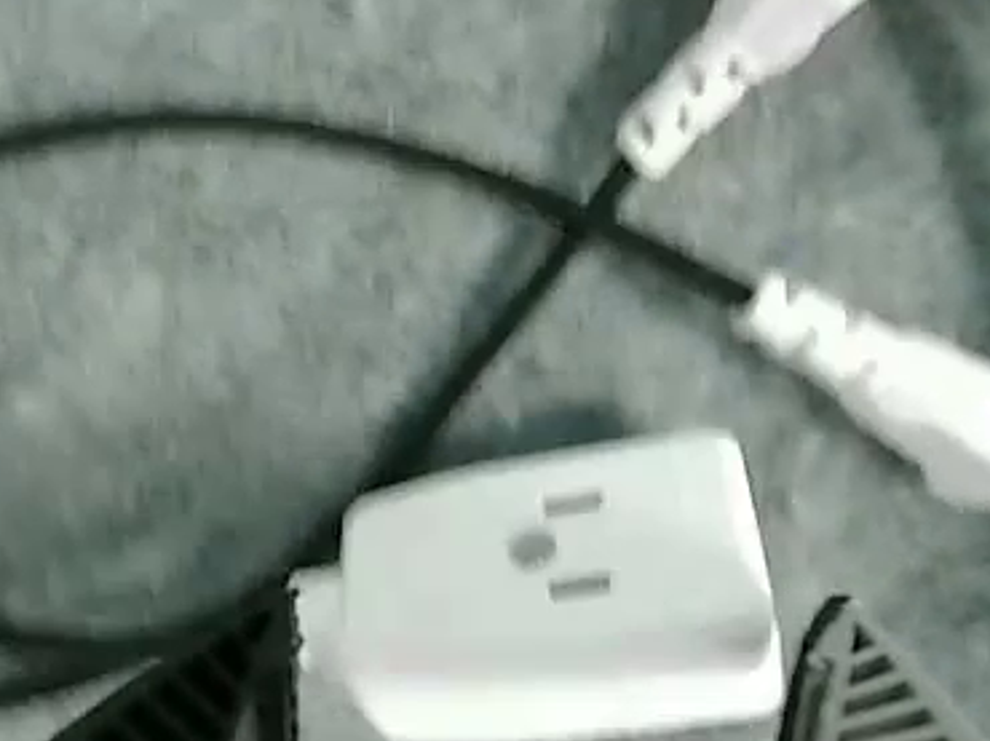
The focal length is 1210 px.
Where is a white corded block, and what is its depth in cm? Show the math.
Pixel: (557, 595)
Edge pixels: (515, 462), (555, 740)
Size in pixels = √((555 - 515)² + (740 - 462)²) = 281 px
Physical size ≈ 3.3 cm
Distance from the camera = focal length × physical size / size in pixels = 1210 × 3.3 / 281 = 14.2 cm
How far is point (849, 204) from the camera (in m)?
0.144
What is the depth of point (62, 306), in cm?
15.6
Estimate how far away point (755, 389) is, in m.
0.151
